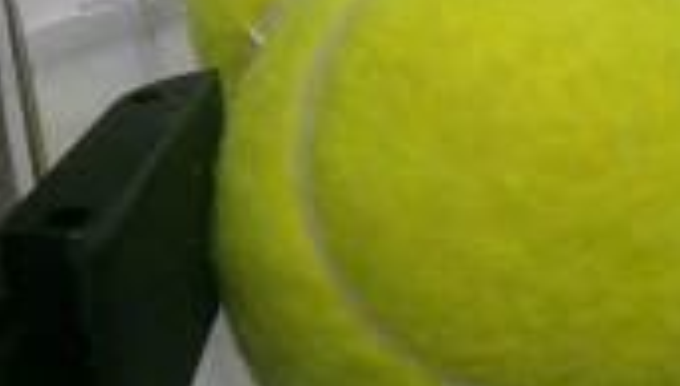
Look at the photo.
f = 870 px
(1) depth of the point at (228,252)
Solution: ~3.9 in.
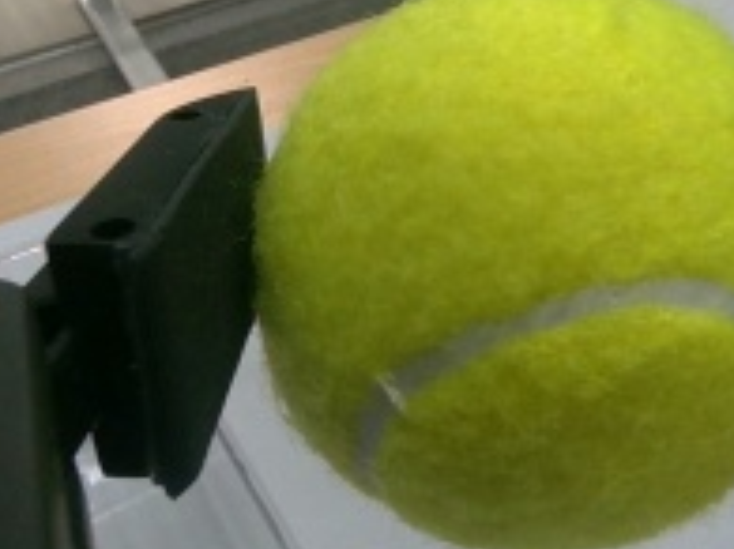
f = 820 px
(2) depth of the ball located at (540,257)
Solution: ~3.0 in.
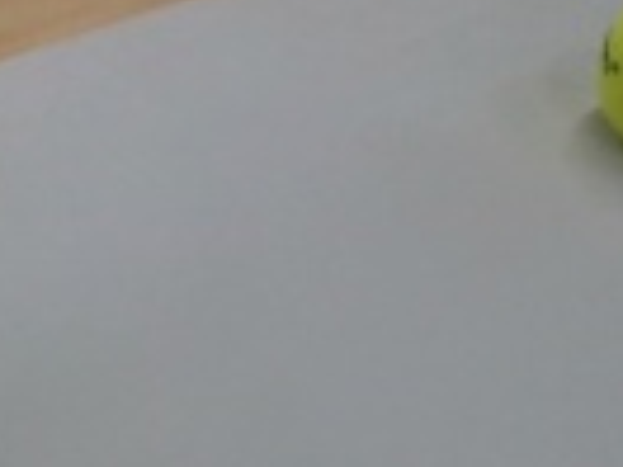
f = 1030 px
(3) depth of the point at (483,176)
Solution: ~15.1 in.
